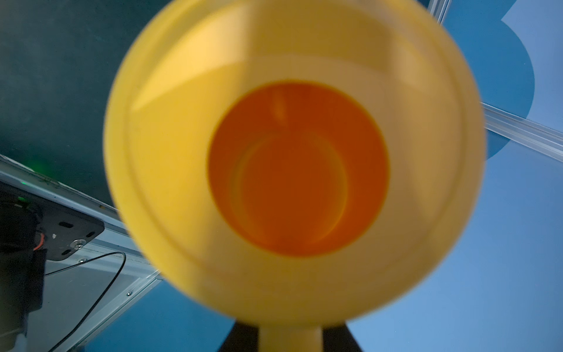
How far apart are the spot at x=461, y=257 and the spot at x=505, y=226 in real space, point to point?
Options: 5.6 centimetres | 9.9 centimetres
9.9 centimetres
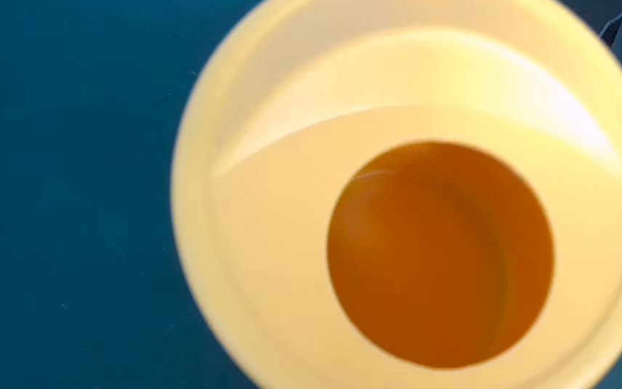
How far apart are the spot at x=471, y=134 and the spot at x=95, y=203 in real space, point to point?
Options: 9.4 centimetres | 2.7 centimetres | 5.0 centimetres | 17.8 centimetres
17.8 centimetres
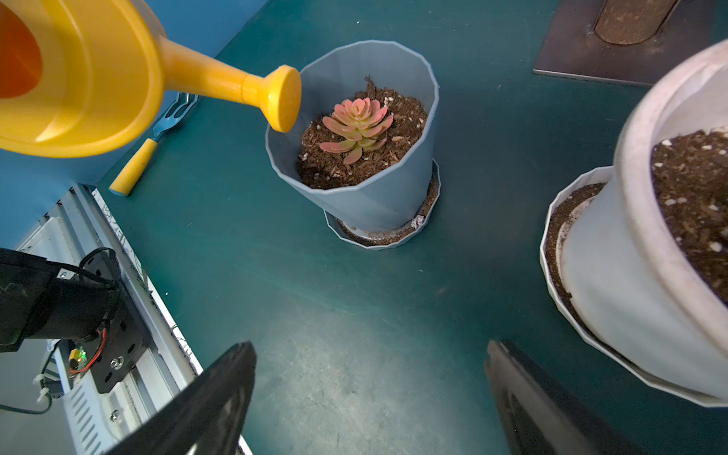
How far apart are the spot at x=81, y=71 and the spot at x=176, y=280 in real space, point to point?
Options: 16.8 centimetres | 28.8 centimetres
28.8 centimetres
